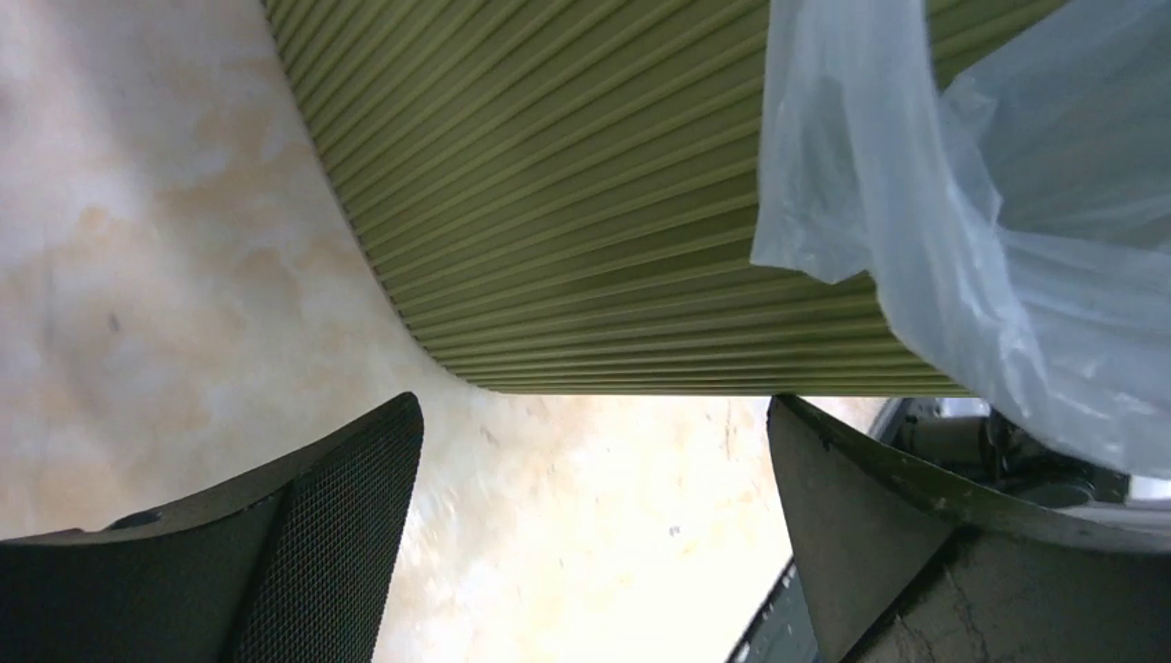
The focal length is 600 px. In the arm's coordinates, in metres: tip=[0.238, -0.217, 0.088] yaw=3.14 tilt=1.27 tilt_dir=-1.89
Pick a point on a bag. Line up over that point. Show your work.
Bag: pixel (982, 192)
Going straight down, the gripper lands at: (595, 409)
Error right in the image ~ -0.014 m, ignoring height (the point only appears right of the landing spot because of the viewpoint)
Error up in the image ~ 0.020 m
Image right, in the arm's axes = (cos(yaw), sin(yaw)) = (cos(3.14), sin(3.14)) = (-1.000, 0.002)
Image up, in the arm's axes = (-sin(yaw), cos(yaw)) = (-0.002, -1.000)
Move = error right * image right + error up * image up = -0.014 * (-1.000, 0.002) + 0.020 * (-0.002, -1.000) = (0.014, -0.020) m
Target = tip + move = (0.238, -0.217) + (0.014, -0.020) = (0.252, -0.237) m
Length of the move = sqrt(0.014**2 + (-0.020)**2) = 0.024 m
Lined up to begin with (within 0.02 m)? 0.024 >= 0.02, so no
